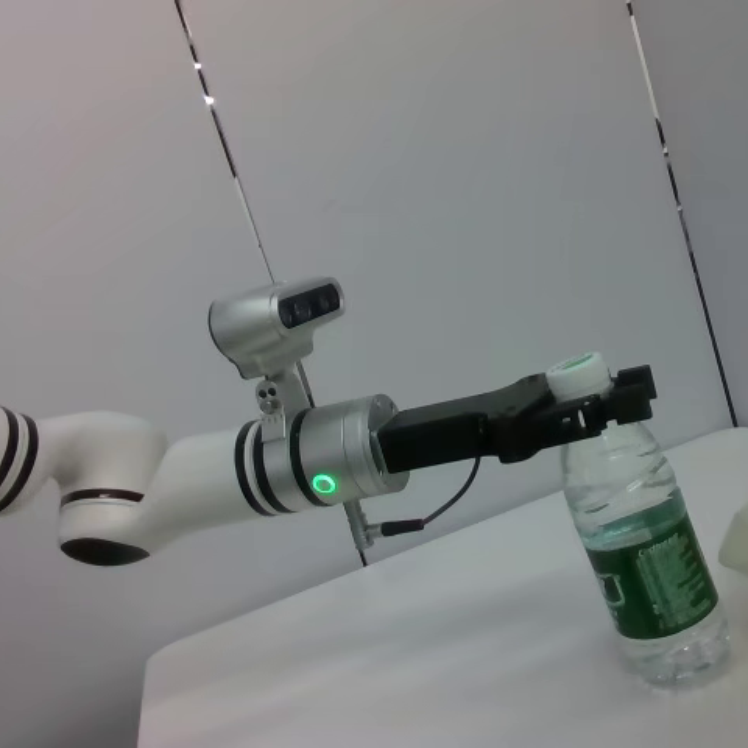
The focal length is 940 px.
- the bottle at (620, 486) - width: 6 centimeters
